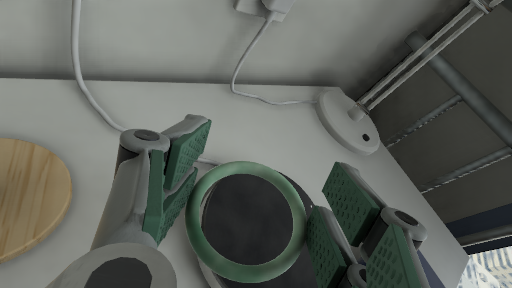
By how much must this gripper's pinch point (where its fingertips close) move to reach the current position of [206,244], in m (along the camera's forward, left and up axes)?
(-0.005, 0.027, -0.026)

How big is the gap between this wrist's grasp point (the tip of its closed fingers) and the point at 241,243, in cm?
11.8

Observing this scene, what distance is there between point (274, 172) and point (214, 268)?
0.069 metres

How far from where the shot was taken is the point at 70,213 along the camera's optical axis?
0.652 feet

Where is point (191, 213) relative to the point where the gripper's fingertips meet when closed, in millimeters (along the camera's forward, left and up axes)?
(3, 37, -13)

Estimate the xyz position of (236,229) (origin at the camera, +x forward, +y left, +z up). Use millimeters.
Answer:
(227, 19, -82)

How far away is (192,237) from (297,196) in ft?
0.225

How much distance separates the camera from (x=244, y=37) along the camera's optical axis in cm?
34.7

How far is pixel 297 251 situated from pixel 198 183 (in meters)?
0.068

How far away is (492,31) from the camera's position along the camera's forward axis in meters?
0.542

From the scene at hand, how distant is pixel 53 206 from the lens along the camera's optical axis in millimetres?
186

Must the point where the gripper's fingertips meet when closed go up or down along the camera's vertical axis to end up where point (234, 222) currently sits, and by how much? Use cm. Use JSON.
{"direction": "down", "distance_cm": 5.1}

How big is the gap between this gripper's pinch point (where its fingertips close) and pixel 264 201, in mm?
140

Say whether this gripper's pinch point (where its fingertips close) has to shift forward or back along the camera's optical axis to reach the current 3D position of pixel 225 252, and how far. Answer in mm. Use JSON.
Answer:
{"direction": "forward", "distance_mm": 83}

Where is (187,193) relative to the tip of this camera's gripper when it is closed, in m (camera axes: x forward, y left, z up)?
(0.001, 0.039, -0.002)

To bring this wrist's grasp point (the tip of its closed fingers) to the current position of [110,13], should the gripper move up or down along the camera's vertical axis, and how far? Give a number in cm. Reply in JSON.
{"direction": "up", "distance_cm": 15.6}

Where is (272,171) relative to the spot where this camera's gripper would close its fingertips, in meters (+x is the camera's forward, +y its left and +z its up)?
(0.035, -0.009, 0.006)

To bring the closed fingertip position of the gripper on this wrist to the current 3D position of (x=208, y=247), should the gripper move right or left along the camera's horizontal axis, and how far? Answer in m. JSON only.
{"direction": "left", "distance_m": 0.026}

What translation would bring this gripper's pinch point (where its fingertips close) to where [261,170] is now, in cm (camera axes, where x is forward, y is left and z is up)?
(3.4, -0.2, 0.7)

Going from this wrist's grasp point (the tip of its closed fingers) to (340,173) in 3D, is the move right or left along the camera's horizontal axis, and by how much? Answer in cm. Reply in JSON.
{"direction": "right", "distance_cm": 4.2}
